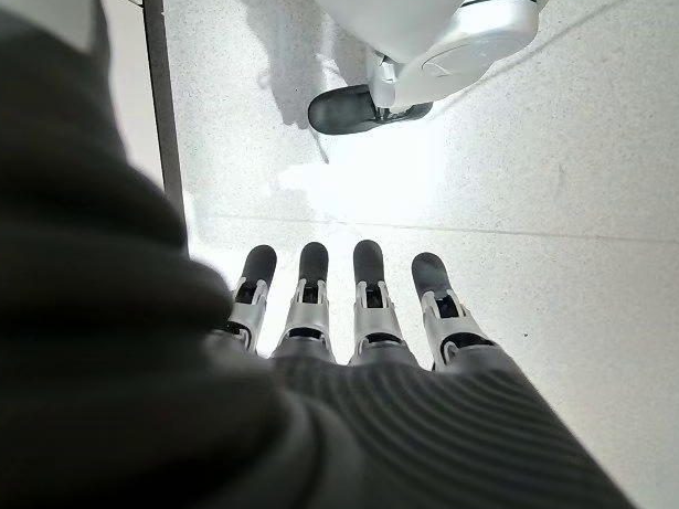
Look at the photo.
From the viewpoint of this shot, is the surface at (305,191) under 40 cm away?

no

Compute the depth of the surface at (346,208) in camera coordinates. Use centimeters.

It's 58.4 cm away.

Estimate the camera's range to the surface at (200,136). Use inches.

The camera is 21.1 in from the surface at (200,136).

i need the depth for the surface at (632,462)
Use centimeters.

Roughly 76.6 cm from the viewpoint.

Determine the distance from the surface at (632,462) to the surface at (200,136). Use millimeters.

1134 mm or so.

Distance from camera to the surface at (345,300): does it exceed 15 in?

yes

